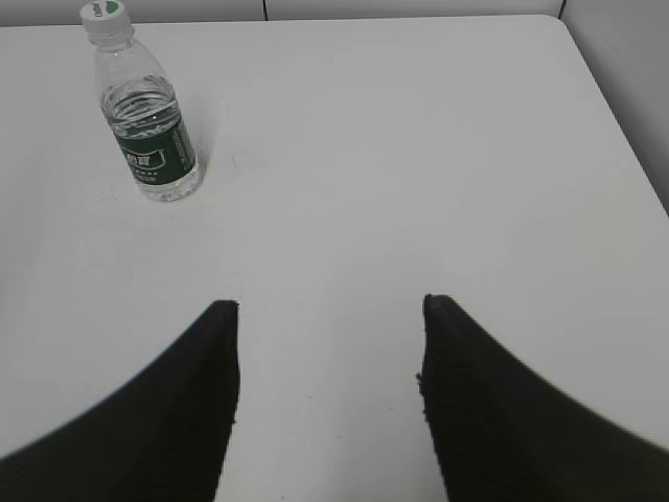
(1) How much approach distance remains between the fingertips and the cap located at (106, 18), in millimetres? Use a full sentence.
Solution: For the fingertips to be even with the cap located at (106, 18), the arm must advance 258 mm.
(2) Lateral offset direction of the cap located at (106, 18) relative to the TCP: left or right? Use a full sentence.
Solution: Measured against the claw, the cap located at (106, 18) lies left.
